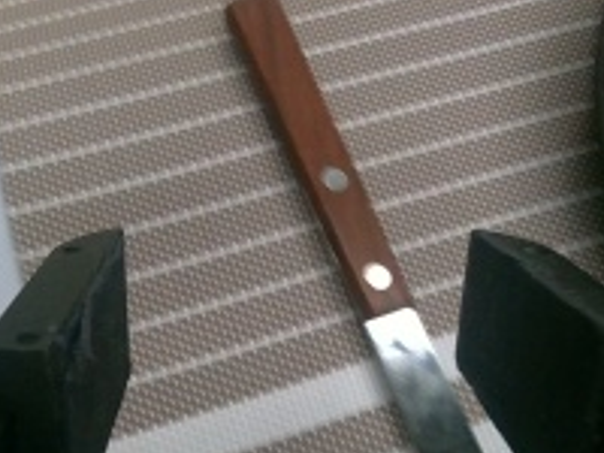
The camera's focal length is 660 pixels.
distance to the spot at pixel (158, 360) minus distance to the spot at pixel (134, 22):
-1.5 inches
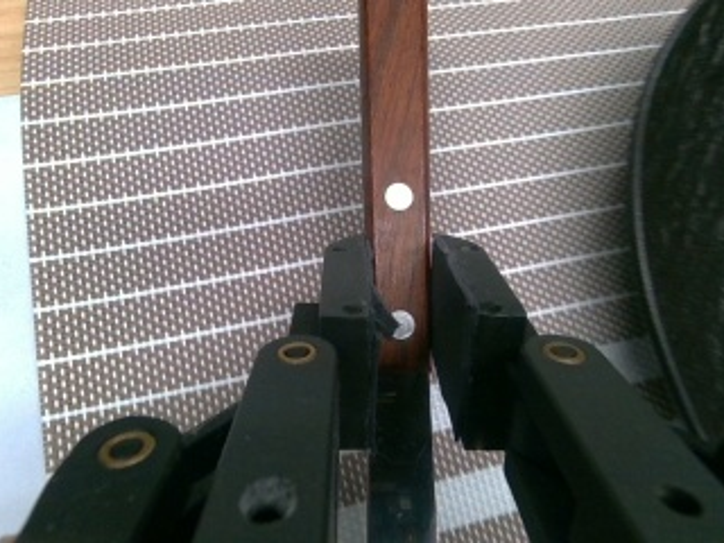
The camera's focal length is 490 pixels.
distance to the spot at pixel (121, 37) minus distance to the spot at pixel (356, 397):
2.6 inches
